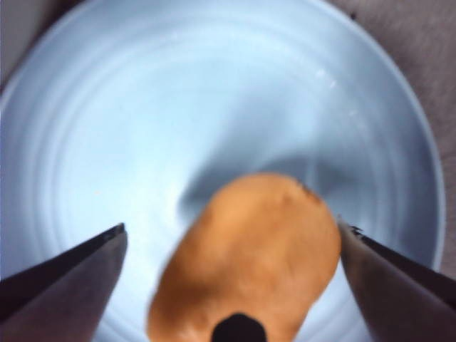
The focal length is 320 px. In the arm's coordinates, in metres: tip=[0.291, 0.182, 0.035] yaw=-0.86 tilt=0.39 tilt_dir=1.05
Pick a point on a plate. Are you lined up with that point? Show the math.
Plate: pixel (107, 128)
Spot straight below the gripper: (233, 232)
Offset right in the image ≈ -0.068 m
Offset up in the image ≈ 0.045 m
Image right, in the arm's axes = (cos(yaw), sin(yaw)) = (cos(-0.86), sin(-0.86)) = (0.652, -0.758)
Image up, in the arm's axes = (-sin(yaw), cos(yaw)) = (0.758, 0.652)
Move = offset right × image right + offset up × image up = -0.068 × (0.652, -0.758) + 0.045 × (0.758, 0.652) = (-0.010, 0.081) m
New position = tip + move = (0.291, 0.182) + (-0.010, 0.081) = (0.281, 0.263) m
Length of the move = √((-0.010)² + 0.081²) = 0.082 m
Lined up (within 0.02 m)? 0.082 ≥ 0.02, so no
